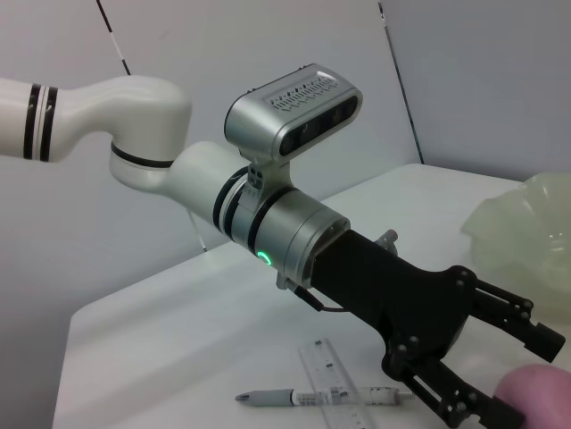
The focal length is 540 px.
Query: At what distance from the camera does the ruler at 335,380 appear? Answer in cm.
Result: Around 43.9 cm.
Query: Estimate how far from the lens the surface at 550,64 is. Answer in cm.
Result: Around 60.7 cm.
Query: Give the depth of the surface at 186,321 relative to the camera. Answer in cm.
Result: Around 64.4 cm.
